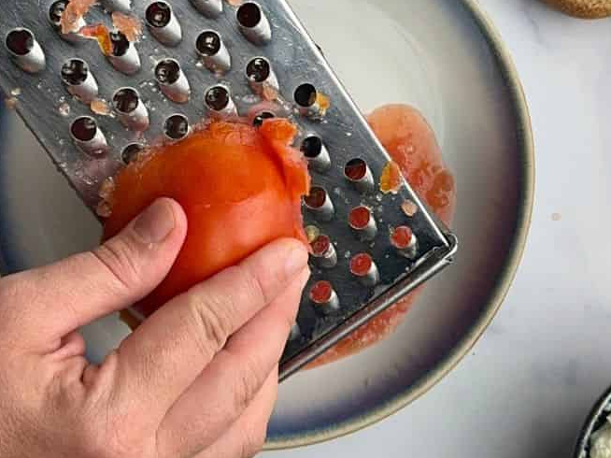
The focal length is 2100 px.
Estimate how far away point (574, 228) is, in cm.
83.9
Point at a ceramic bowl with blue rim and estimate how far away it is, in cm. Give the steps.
Pixel: (381, 64)
Edge pixels: (85, 329), (502, 41)
Apparent span = sqrt((502 - 85)^2 + (329 - 41)^2) = 507 px
Real span: about 19.4 cm
Depth = focal length * real span / apparent span = 2100 * 19.4 / 507 = 80.4 cm
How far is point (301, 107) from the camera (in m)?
0.713
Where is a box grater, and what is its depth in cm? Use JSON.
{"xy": [130, 1], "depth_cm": 69.0}
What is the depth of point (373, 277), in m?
0.728
